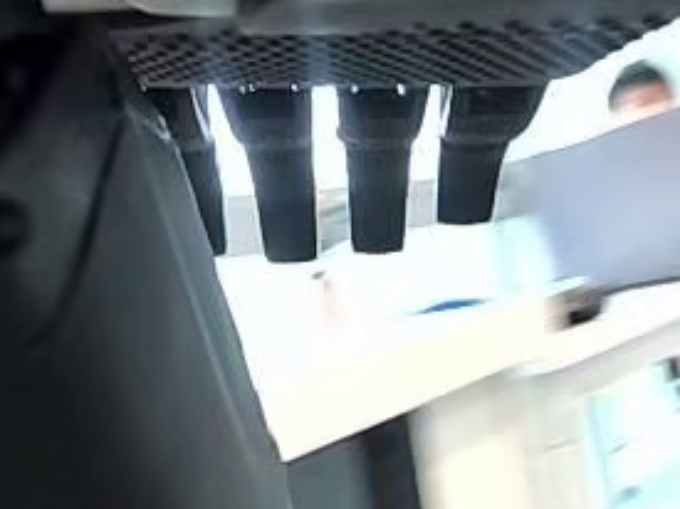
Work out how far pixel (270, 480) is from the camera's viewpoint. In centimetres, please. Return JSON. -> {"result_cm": 9}
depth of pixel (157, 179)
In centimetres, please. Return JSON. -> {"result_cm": 7}
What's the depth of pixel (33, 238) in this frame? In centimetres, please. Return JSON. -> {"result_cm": 5}
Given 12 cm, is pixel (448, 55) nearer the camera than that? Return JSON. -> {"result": true}
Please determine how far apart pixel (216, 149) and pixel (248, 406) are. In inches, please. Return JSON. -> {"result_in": 3}
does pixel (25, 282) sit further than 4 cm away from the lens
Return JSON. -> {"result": true}
